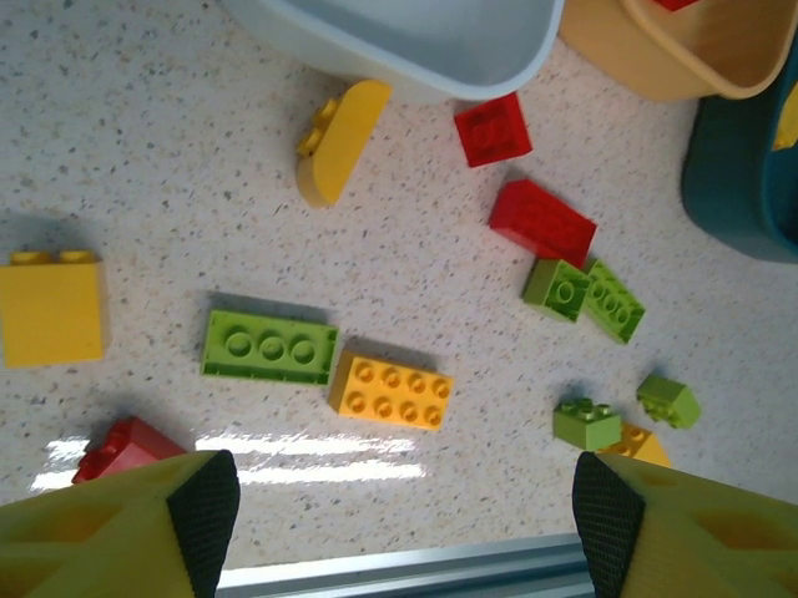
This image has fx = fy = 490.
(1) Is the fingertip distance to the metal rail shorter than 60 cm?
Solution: yes
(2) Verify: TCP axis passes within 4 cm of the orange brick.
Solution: no
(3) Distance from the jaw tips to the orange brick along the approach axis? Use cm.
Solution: approximately 14.2 cm
